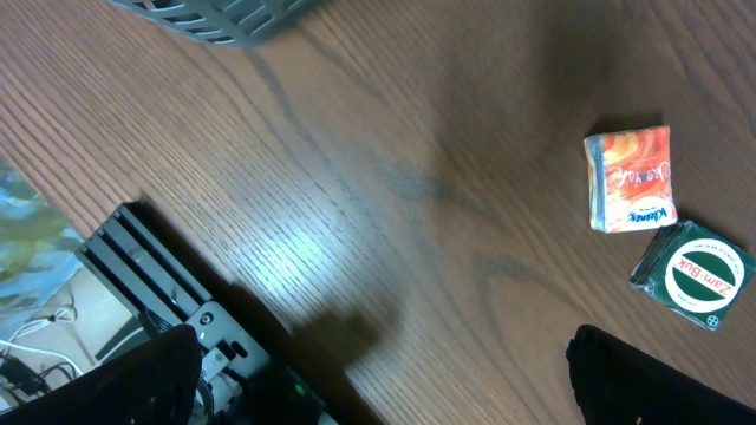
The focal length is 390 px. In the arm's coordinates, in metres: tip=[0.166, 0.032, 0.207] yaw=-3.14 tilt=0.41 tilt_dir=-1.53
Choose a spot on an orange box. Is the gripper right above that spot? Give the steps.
Orange box: at (629, 155)
Going straight down, the gripper lands at: (382, 241)
Gap right in the picture ≈ 0.174 m
Gap up in the picture ≈ 0.069 m
Picture right, in the arm's axes = (cos(yaw), sin(yaw)) = (cos(-3.14), sin(-3.14)) = (-1.000, -0.002)
Picture up, in the arm's axes = (-sin(yaw), cos(yaw)) = (0.002, -1.000)
Move = gap right × picture right + gap up × picture up = 0.174 × (-1.000, -0.002) + 0.069 × (0.002, -1.000) = (-0.174, -0.069) m
New position = tip + move = (0.166, 0.032) + (-0.174, -0.069) = (-0.008, -0.037) m
Distance to move = √((-0.174)² + (-0.069)²) = 0.187 m
Lined up (within 0.02 m)? 0.187 ≥ 0.02, so no
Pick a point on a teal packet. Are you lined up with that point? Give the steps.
Teal packet: at (693, 270)
Going straight down, the gripper lands at: (382, 241)
Gap right in the picture ≈ 0.232 m
Gap up in the picture ≈ -0.015 m
Picture right, in the arm's axes = (cos(yaw), sin(yaw)) = (cos(-3.14), sin(-3.14)) = (-1.000, -0.002)
Picture up, in the arm's axes = (-sin(yaw), cos(yaw)) = (0.002, -1.000)
Move = gap right × picture right + gap up × picture up = 0.232 × (-1.000, -0.002) + (-0.015) × (0.002, -1.000) = (-0.232, 0.015) m
New position = tip + move = (0.166, 0.032) + (-0.232, 0.015) = (-0.066, 0.047) m
Distance to move = √((-0.232)² + 0.015²) = 0.232 m
Lined up (within 0.02 m)? 0.232 ≥ 0.02, so no
